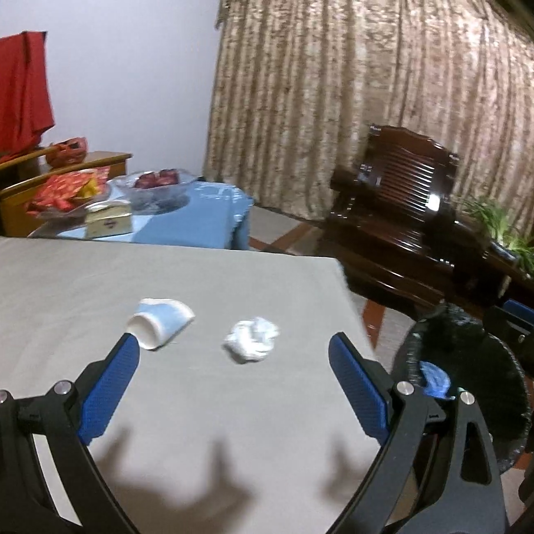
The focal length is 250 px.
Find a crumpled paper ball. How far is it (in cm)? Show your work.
Location: (252, 340)
Edge pixels: (238, 357), (266, 319)
Apparent span = √((266 − 238)² + (357 − 319)²) = 47 px
Actual span ≈ 6.0 cm
Distance from the camera = focal length × actual span ÷ apparent span = 250 × 6.0 ÷ 47 = 31.9 cm
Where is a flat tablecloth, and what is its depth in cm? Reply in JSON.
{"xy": [27, 296], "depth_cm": 35.0}
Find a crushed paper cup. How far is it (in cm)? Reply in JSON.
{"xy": [159, 323], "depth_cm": 29.8}
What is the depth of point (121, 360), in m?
0.095
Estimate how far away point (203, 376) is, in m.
0.284
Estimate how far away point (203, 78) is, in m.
1.916
